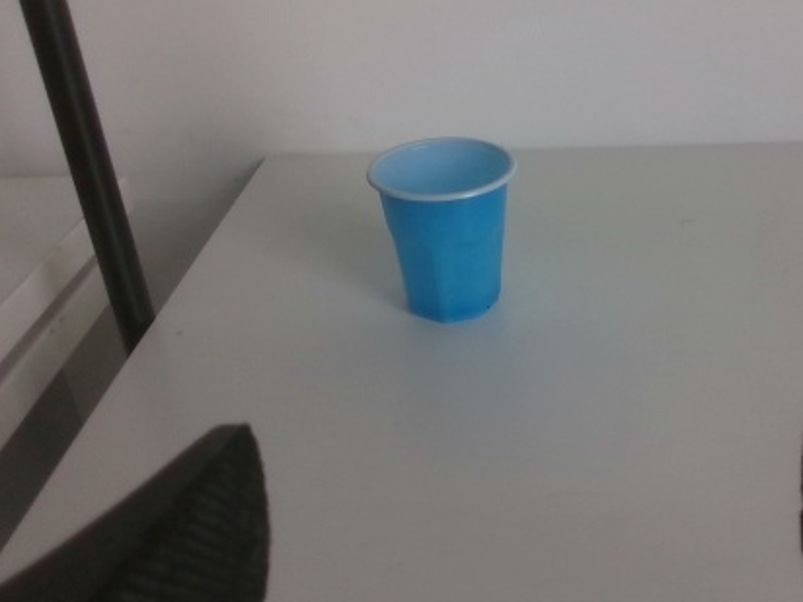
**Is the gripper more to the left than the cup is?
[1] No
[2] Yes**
1

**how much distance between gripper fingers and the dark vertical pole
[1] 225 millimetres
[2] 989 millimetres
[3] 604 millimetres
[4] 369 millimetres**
4

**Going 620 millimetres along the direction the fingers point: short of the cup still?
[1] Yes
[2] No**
2

